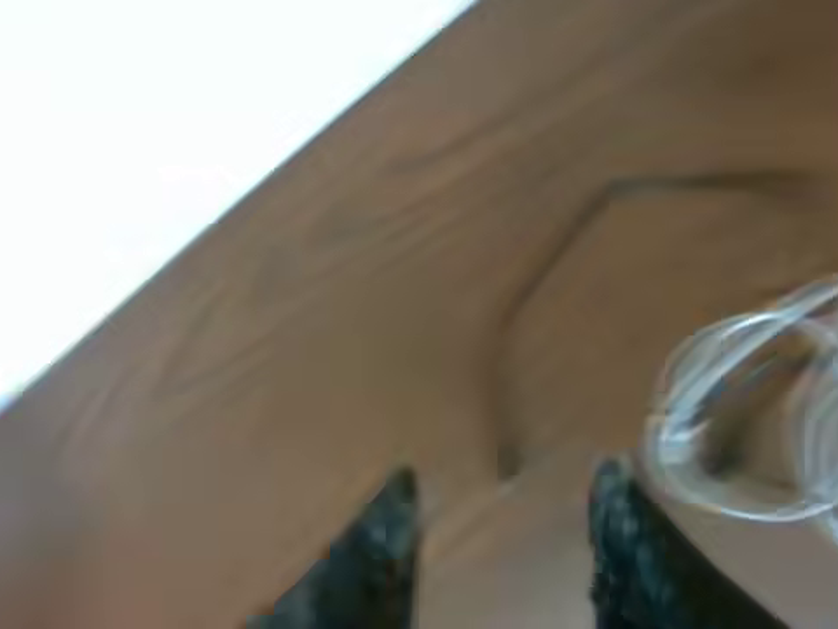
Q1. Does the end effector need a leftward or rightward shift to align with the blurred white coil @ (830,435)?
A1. Right.

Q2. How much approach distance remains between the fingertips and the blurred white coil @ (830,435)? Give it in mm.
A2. 172 millimetres.

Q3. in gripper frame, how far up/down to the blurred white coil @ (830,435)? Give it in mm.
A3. Down by 111 millimetres.

